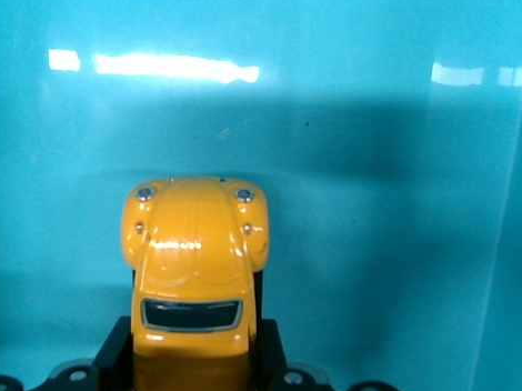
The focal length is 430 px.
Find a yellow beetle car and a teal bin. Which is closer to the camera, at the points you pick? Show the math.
Yellow beetle car: at (193, 231), depth ≈ 13.1 cm
Teal bin: at (377, 72), depth ≈ 16.6 cm
Comparison: 13.1 < 16.6
Closer to the camera: yellow beetle car
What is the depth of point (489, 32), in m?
0.161
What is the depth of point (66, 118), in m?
0.173
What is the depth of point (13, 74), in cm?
17.0
